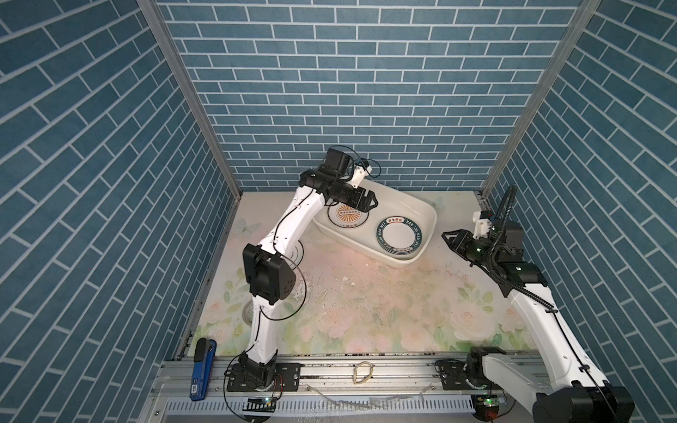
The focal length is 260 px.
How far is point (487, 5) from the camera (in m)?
0.72
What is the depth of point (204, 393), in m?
0.72
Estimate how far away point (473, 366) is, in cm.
67.7
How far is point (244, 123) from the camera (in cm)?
98.9
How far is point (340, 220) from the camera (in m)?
1.10
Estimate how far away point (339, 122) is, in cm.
99.3
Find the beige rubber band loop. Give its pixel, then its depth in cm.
(355, 368), 78.0 cm
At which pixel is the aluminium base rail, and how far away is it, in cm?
(171, 376), 76.3 cm
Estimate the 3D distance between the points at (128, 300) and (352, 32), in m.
0.95
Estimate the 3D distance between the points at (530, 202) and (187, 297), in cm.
128.1
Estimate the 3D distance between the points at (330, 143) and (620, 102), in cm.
86.4
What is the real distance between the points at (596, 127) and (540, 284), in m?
0.51
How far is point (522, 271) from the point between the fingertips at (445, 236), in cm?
26.5
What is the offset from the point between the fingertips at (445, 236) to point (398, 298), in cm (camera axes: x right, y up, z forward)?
-12.2, -22.8, 11.7
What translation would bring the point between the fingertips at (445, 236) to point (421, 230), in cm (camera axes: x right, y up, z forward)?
0.6, 0.0, 28.9
